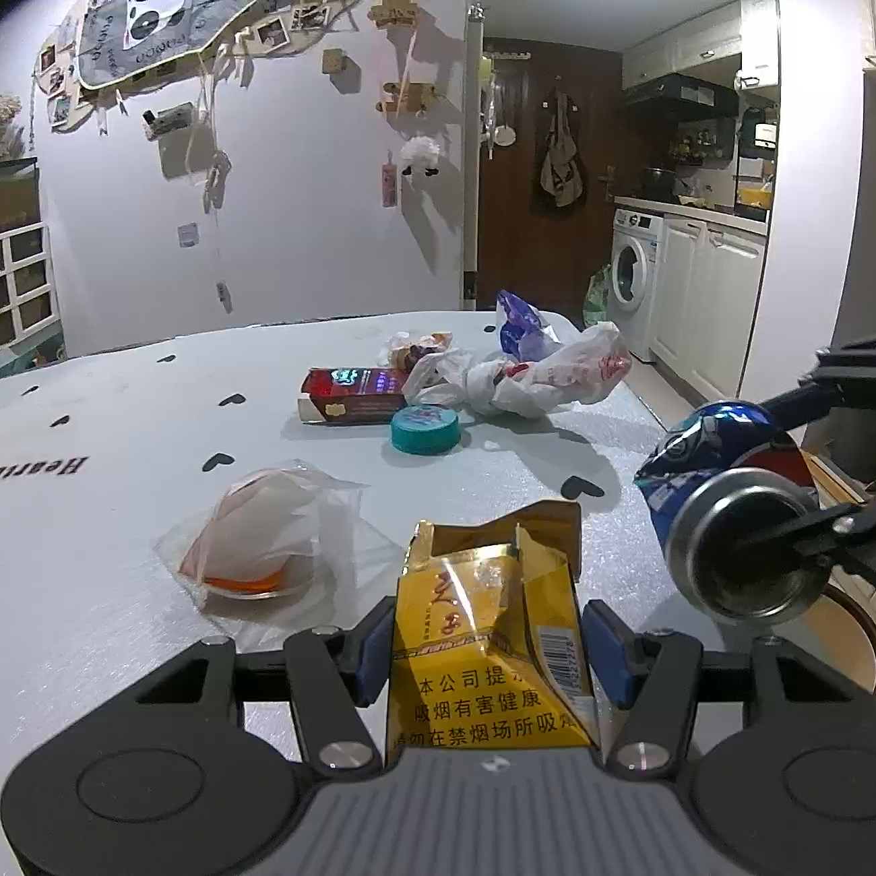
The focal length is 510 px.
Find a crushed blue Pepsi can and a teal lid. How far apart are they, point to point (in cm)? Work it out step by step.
Crushed blue Pepsi can: at (725, 476), depth ≈ 16.6 cm
Teal lid: at (418, 427), depth ≈ 34.3 cm
Offset across the image ≈ 14.0 cm
Depth offset = 34.3 - 16.6 = 17.7 cm
Distance = √(offset across the image² + depth offset²) = √(14.0² + 17.7²) = 22.6 cm
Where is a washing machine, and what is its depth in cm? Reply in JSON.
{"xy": [635, 247], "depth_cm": 248.0}
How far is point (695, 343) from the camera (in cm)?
212.1
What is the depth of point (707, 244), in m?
1.85
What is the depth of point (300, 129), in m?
0.85
